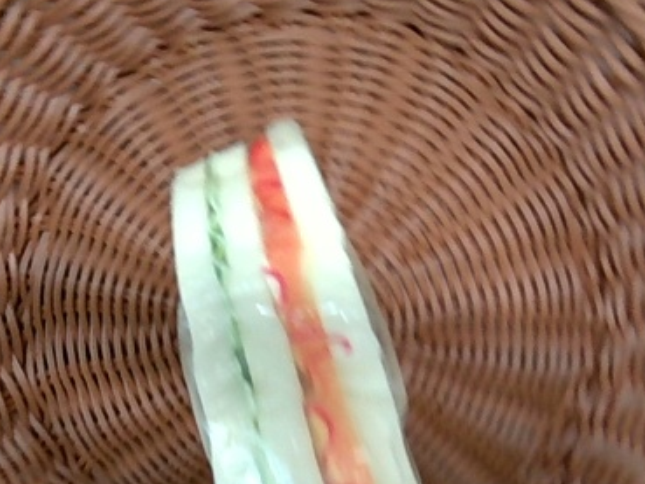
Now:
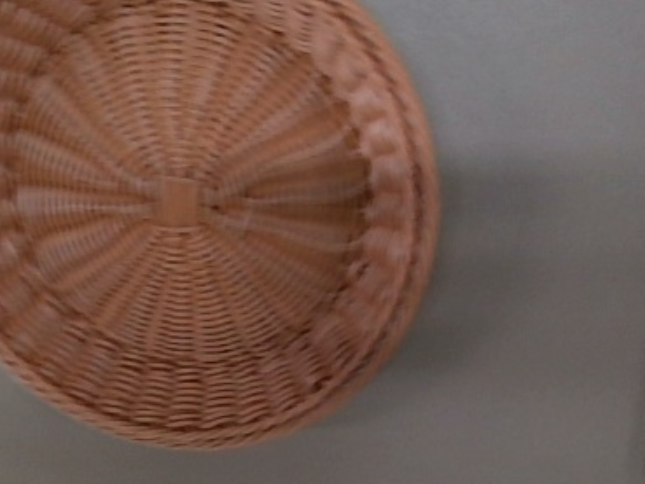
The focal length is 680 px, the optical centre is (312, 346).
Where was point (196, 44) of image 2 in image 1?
[398, 102]
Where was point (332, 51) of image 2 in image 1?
[629, 158]
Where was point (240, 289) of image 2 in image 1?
hidden
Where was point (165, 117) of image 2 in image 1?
hidden
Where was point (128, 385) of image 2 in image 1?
out of view
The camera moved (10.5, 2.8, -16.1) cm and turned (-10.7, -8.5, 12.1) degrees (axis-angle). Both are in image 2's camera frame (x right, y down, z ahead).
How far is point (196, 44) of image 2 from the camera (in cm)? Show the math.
Same point in image 1: (398, 102)
Lens distortion: small
Without the rotation = (398, 102) rotated by (10.7, 8.5, -12.1) degrees = (441, -88)
Shift in x = 441 - 196 = 245 px
Pixels from centre = 441 - 312 = 129 px
Depth = (focal length * move right - pixels from centre * move ahead) / shift = (680 * 10.5 - 129 * (-16.1)) / 245 = (7140 - (-2076.9)) / 245 = 9216.9 / 245 = 37.6 cm
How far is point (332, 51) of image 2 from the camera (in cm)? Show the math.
Same point in image 1: (629, 158)
Lens distortion: small
Without the rotation = (629, 158) rotated by (10.7, 8.5, -12.1) degrees = (726, -99)
Shift in x = 726 - 332 = 394 px
Pixels from centre = 726 - 312 = 414 px
Depth = (focal length * move right - pixels from centre * move ahead) / shift = (680 * 10.5 - 414 * (-16.1)) / 394 = (7140 - (-6665.4)) / 394 = 13805.4 / 394 = 35.0 cm
